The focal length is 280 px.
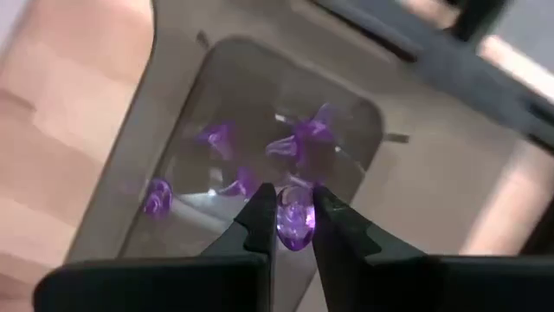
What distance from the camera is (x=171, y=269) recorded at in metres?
0.033

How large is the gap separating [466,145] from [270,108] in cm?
13.0

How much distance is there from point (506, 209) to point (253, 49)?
20.2 centimetres

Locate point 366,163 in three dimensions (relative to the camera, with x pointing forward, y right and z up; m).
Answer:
(0.176, 0.057, -0.006)

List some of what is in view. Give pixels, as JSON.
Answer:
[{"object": "purple trinket", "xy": [294, 223]}]

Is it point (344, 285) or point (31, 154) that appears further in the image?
point (31, 154)

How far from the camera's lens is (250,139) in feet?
0.552

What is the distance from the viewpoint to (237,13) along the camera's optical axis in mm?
161

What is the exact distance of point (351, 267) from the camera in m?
0.066

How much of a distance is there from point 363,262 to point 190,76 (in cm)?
14.1

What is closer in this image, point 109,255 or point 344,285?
point 344,285

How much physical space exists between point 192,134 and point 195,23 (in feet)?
0.208

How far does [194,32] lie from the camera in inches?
6.31

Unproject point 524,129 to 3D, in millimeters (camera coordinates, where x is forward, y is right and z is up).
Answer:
(182, 163, 16)

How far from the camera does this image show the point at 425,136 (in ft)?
0.581

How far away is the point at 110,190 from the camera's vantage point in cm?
16.7

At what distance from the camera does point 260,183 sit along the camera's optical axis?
0.171 m

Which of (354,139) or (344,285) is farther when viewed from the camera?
(354,139)
